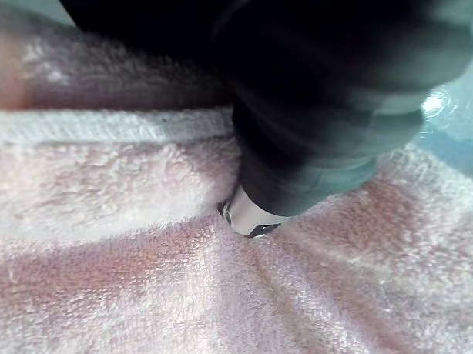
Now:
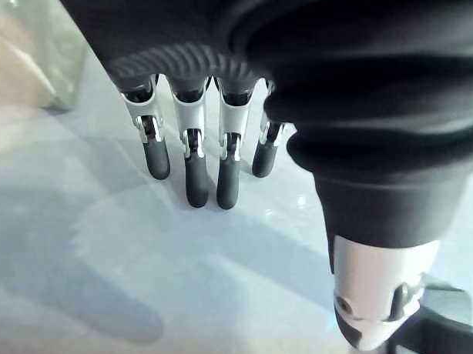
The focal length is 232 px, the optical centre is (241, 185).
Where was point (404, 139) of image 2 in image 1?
on the gripper
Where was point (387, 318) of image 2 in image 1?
moved
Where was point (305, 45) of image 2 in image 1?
on the gripper
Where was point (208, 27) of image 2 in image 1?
on the gripper
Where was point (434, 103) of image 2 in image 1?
moved
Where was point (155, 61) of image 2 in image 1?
moved
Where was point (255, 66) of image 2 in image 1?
on the gripper
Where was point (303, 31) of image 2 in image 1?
on the gripper
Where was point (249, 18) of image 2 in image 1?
on the gripper
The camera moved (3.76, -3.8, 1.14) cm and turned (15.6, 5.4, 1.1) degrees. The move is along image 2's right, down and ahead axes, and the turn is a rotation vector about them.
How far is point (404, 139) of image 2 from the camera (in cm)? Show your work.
In image 1: it moves with the camera, so can't triangulate
Depth by eye ~ 5.1 cm
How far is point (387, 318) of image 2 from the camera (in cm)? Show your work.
In image 1: it moved, so can't triangulate
Depth by eye ~ 7.5 cm
